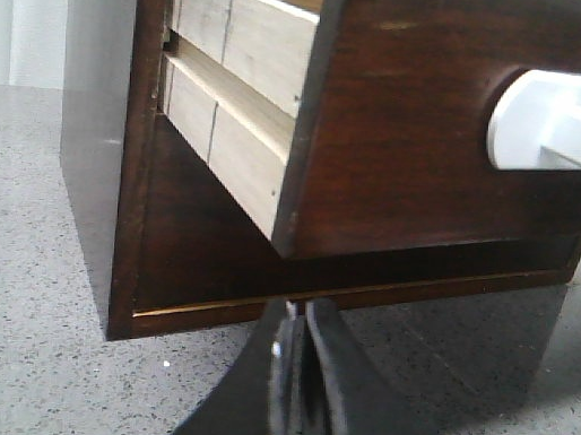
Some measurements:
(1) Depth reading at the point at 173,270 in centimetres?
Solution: 27.9 centimeters
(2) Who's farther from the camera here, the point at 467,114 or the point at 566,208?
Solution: the point at 566,208
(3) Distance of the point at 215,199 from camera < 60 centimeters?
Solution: yes
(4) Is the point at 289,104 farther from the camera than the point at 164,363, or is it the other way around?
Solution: the point at 164,363
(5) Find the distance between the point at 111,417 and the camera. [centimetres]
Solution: 24.0 centimeters
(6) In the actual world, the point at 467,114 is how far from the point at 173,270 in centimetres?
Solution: 17.6 centimeters
